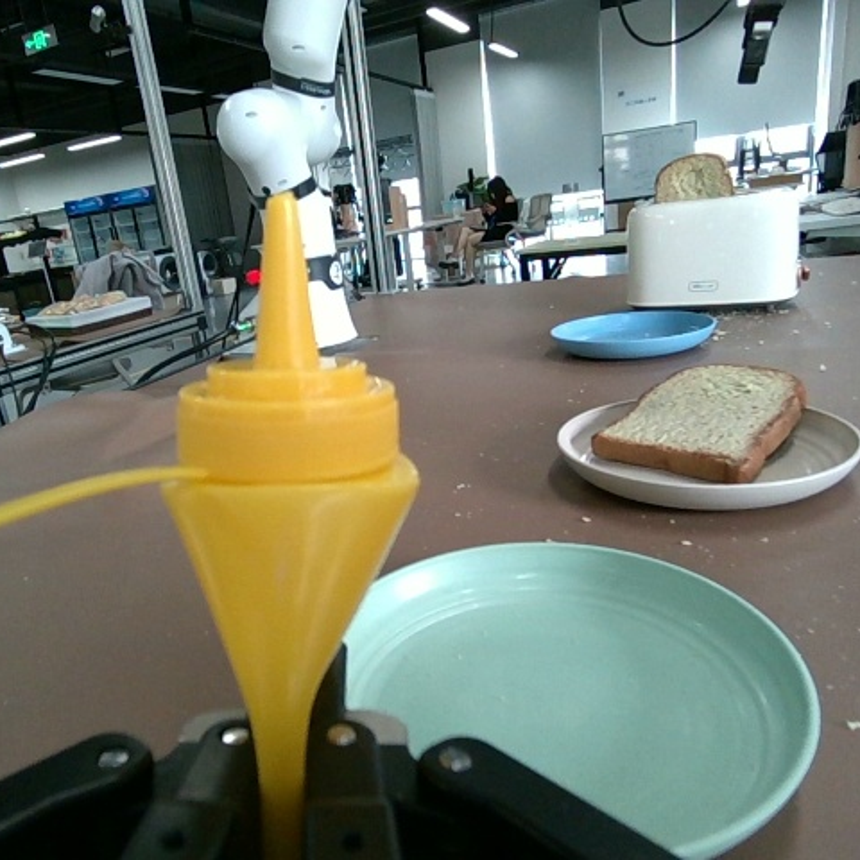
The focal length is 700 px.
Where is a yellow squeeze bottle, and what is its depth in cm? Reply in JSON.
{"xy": [289, 518], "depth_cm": 10.7}
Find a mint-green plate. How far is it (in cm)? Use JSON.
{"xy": [583, 690], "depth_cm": 29.3}
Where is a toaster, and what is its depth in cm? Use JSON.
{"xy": [712, 249], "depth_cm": 97.6}
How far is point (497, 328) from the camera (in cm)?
113.5
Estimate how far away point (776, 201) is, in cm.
92.7
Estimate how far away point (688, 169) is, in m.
1.034
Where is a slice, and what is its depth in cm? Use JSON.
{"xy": [701, 416], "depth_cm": 51.7}
